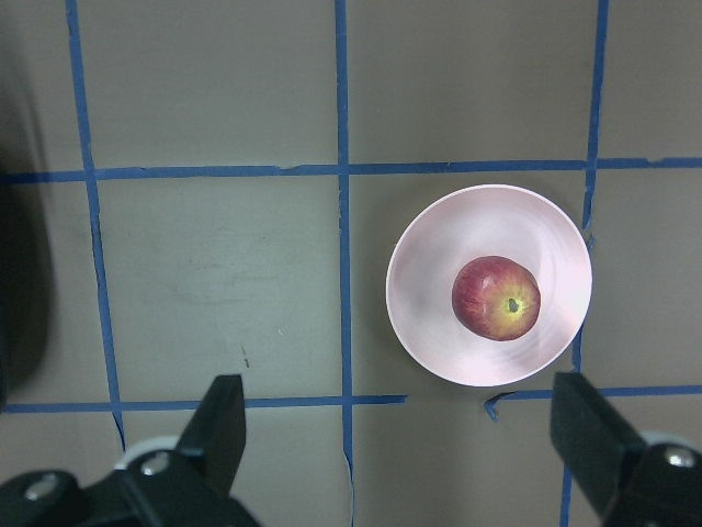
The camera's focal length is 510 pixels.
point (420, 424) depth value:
538 millimetres
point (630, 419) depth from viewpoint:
544 millimetres
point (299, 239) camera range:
498 millimetres
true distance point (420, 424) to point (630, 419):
224 millimetres
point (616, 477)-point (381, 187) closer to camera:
point (616, 477)
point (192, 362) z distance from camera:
519 millimetres
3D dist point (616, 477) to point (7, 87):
556 millimetres
